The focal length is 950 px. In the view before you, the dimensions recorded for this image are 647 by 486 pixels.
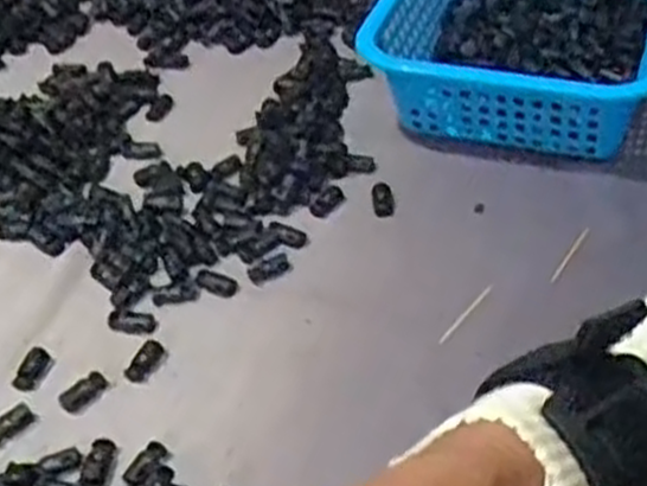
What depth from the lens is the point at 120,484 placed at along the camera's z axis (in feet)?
1.660

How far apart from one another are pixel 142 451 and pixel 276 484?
78 mm

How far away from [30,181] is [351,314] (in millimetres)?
275

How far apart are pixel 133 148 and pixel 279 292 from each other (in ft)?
0.634

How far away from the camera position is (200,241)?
2.152 feet

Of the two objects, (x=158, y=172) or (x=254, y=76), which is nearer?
(x=158, y=172)

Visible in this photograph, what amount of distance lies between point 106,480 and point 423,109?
35.8 centimetres

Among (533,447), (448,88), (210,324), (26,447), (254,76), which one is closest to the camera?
(533,447)

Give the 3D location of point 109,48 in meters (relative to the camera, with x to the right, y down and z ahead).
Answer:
(-0.185, -0.170, 0.877)

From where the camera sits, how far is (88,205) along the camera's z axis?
68.7cm

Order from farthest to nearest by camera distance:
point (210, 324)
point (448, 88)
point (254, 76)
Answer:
1. point (254, 76)
2. point (448, 88)
3. point (210, 324)

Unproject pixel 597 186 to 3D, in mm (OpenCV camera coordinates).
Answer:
(202, -42, 685)

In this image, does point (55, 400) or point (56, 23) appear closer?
point (55, 400)

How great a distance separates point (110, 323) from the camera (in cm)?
61.2

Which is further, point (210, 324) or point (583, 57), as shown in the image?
point (583, 57)

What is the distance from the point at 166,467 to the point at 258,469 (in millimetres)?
49

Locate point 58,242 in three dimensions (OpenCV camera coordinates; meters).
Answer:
(-0.178, 0.001, 0.671)

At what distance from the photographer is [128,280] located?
0.638 m

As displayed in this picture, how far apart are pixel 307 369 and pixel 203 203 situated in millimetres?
171

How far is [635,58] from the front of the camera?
73.4cm

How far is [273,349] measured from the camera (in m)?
0.586

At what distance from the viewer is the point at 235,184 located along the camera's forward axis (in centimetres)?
69.8

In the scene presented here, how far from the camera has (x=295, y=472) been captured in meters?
0.510
